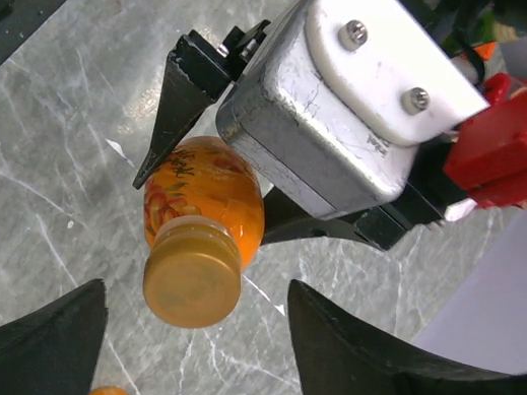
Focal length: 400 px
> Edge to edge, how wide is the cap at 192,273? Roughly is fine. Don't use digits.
thirty-eight millimetres
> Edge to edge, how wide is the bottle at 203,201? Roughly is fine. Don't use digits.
fifty-seven millimetres
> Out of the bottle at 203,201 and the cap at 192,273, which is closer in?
the cap
